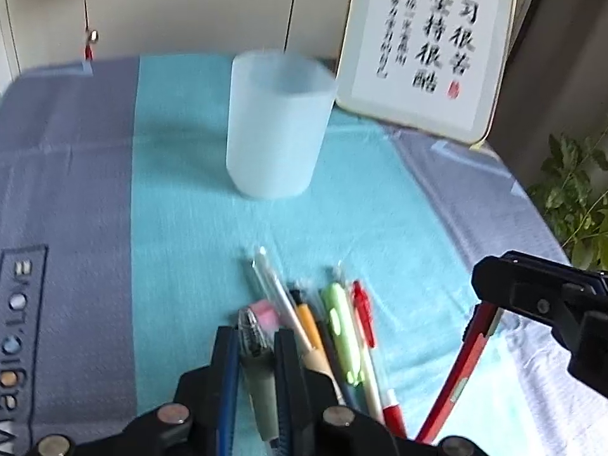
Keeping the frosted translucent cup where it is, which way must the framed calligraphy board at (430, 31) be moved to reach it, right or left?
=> left
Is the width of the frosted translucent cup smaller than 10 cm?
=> yes
